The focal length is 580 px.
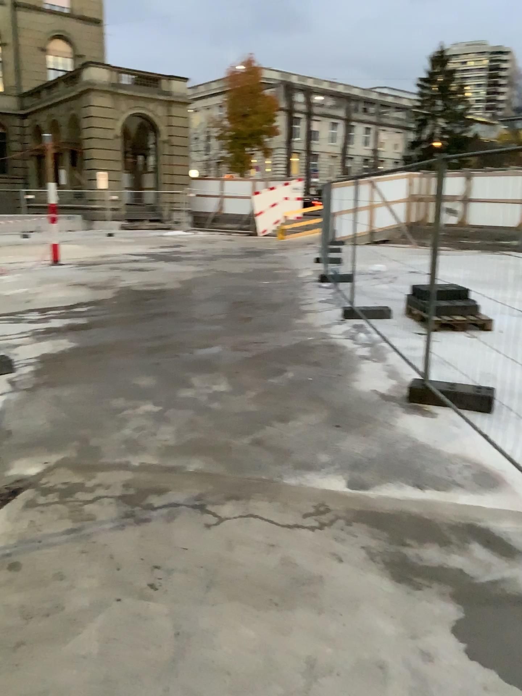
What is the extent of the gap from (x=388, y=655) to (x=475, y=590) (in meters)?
0.61

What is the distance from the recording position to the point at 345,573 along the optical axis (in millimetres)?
2580

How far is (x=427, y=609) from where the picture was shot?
2.35 m

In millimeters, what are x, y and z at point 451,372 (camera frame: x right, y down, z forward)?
(1615, 271, 4871)

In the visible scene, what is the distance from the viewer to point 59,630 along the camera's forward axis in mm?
2174

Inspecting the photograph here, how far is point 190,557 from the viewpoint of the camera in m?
2.67

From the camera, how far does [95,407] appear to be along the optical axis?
473cm

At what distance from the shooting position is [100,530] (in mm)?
2902

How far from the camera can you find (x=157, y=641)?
6.98 feet

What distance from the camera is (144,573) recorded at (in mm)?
2533

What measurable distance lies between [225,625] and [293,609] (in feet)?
0.95

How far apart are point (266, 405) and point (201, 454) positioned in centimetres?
105

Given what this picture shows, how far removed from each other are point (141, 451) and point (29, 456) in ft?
2.41

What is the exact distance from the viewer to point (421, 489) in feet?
11.3

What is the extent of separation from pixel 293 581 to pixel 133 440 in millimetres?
1940

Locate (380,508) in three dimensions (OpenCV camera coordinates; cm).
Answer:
(67, 93, 319)

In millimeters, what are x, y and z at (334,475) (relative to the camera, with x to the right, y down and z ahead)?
(464, 844, 3596)
